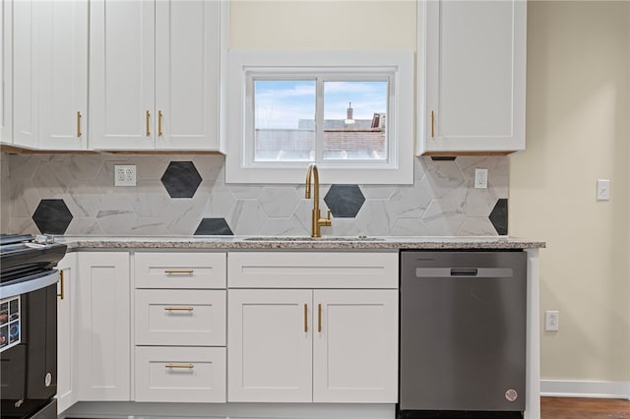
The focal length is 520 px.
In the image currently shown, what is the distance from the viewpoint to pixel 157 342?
8.10 feet

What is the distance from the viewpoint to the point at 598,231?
9.62 feet

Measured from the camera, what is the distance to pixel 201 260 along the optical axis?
2469mm

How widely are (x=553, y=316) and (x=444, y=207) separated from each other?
0.87 meters

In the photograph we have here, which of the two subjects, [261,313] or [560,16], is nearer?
[261,313]

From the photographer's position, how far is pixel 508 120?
2.66 meters

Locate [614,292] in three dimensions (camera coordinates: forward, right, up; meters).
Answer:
(2.93, 1.69, -0.47)

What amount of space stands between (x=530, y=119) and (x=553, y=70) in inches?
12.1

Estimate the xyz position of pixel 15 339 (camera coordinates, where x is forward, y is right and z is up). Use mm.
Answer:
(1631, -943, -410)

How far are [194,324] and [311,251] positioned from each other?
0.66m

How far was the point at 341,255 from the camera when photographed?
2457 mm

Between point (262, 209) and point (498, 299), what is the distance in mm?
1369

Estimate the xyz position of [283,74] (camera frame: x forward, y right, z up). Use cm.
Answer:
(306, -19, 80)

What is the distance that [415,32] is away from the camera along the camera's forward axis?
2.96 m

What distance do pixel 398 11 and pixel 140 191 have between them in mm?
1814

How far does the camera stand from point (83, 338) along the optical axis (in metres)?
2.46

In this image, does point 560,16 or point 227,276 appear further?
point 560,16

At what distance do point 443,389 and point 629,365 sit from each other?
1.27 meters

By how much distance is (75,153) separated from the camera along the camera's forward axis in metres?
3.00

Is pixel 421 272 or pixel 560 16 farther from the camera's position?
pixel 560 16

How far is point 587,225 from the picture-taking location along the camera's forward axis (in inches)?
116
